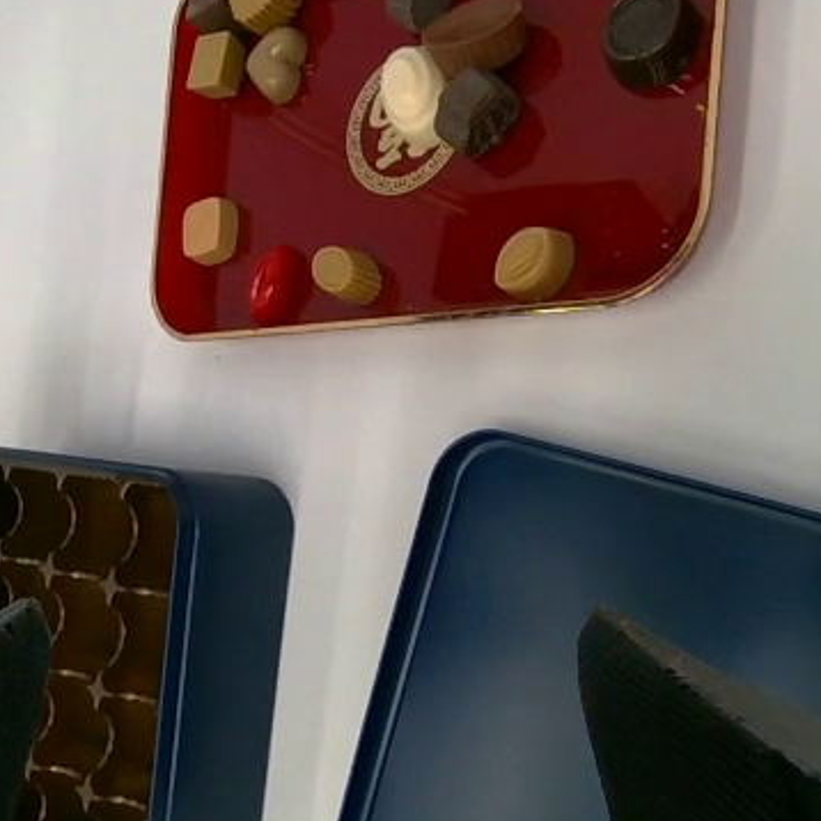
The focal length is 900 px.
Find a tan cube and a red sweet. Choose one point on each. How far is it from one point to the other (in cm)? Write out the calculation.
Tan cube: pixel (219, 60), depth: about 37.6 cm
Red sweet: pixel (280, 278), depth: about 36.0 cm
Gap across the image: about 10.1 cm
Depth gap = 37.6 - 36.0 = 1.6 cm
Total distance = sqrt(gap across the image^2 + depth gap^2) = sqrt(10.1^2 + 1.6^2) = 10.2 cm
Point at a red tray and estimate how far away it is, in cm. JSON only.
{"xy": [601, 163], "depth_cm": 28.7}
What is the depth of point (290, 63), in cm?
36.5
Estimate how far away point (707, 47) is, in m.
0.266
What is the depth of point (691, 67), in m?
0.269
